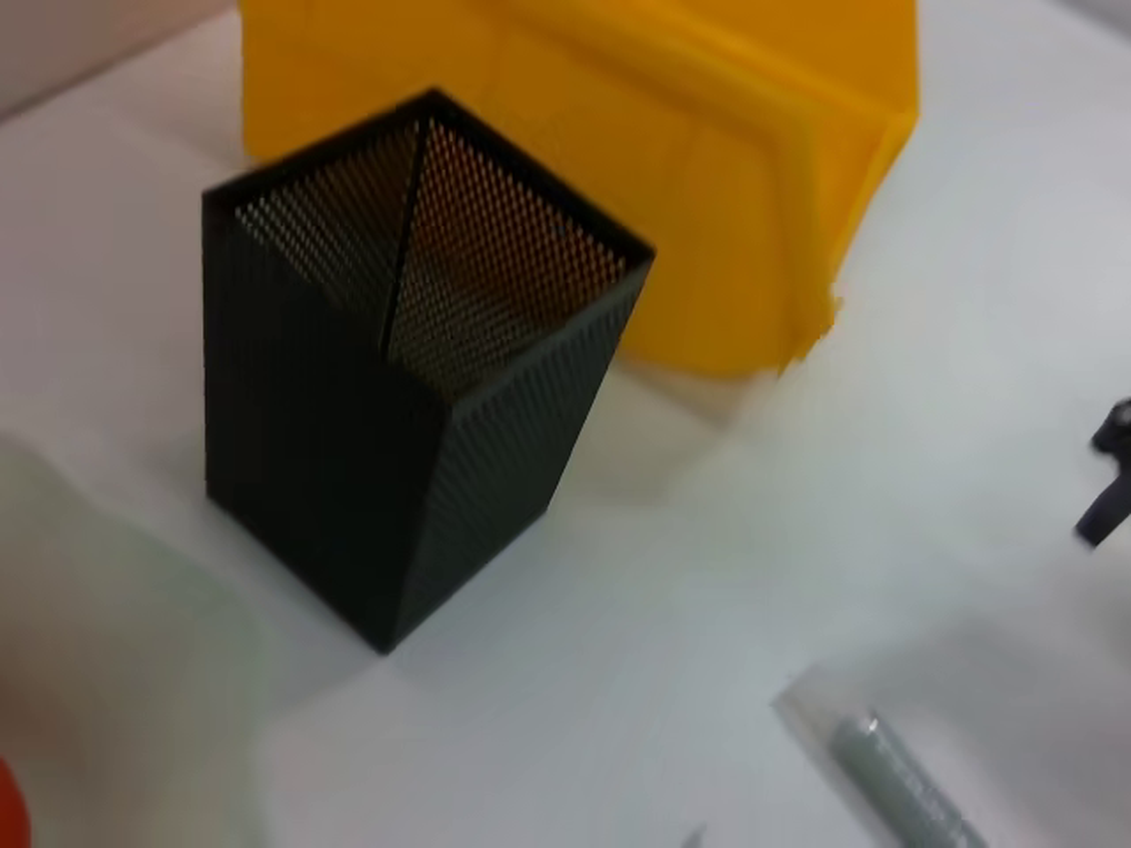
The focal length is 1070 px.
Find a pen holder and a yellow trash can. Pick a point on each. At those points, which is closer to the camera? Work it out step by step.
Pen holder: pixel (398, 424), depth ≈ 22.0 cm
Yellow trash can: pixel (672, 159), depth ≈ 31.2 cm
Compare the depths: 22.0 < 31.2
Answer: pen holder
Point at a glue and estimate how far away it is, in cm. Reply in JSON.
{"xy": [903, 778], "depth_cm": 29.2}
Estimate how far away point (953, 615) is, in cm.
34.3
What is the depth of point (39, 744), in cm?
25.0
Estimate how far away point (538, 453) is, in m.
0.277
